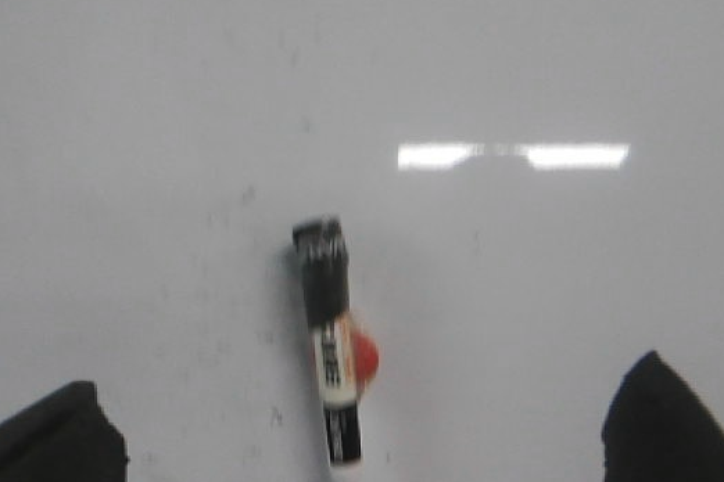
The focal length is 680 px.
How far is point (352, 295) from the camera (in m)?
0.307
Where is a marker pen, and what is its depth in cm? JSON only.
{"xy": [319, 245], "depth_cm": 27.6}
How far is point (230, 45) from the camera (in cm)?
29.5
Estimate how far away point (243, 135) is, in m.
0.299
